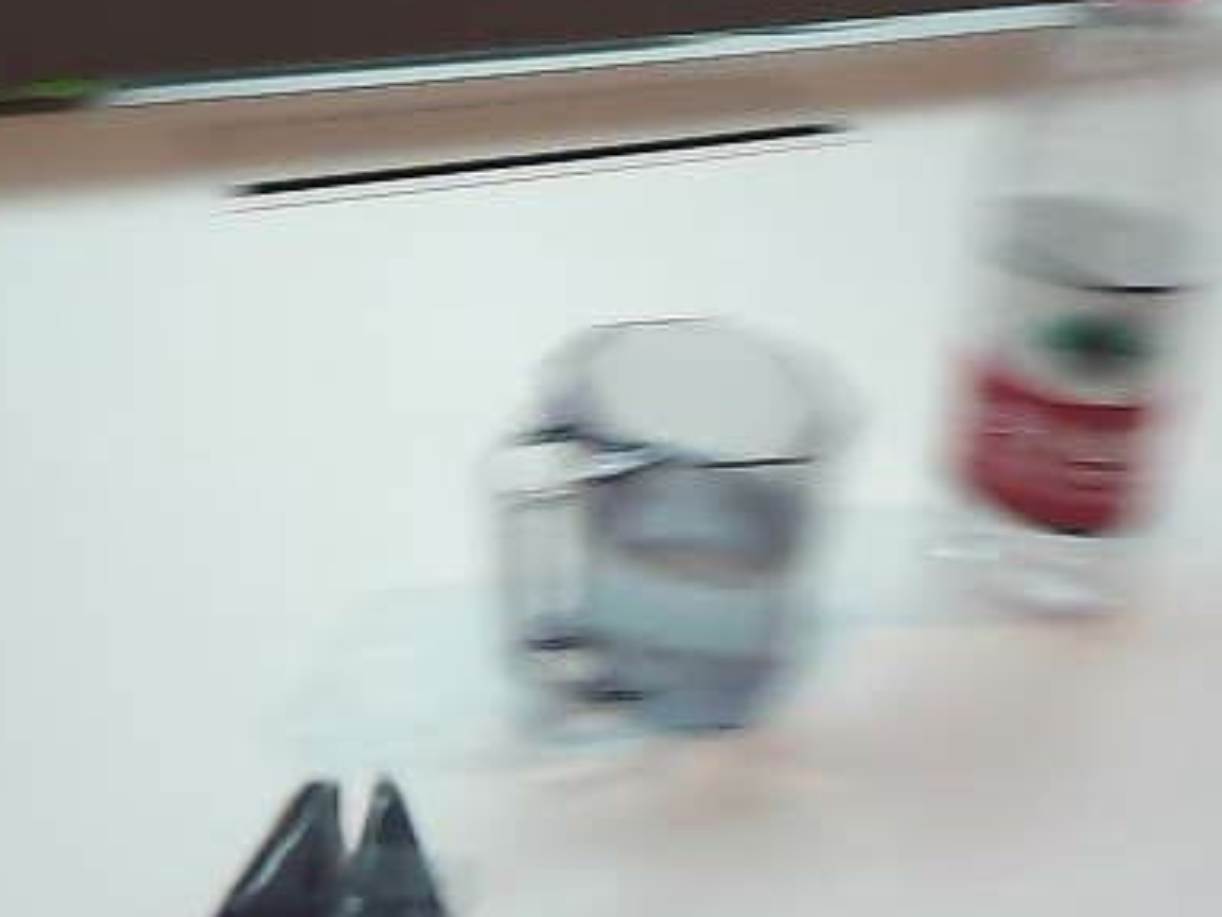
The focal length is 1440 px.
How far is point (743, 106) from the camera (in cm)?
92.1
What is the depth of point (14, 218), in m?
0.725
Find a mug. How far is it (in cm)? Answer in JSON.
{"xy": [660, 498], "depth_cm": 39.6}
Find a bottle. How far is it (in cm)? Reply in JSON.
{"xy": [1089, 249], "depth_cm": 43.8}
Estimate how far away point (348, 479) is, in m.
0.545
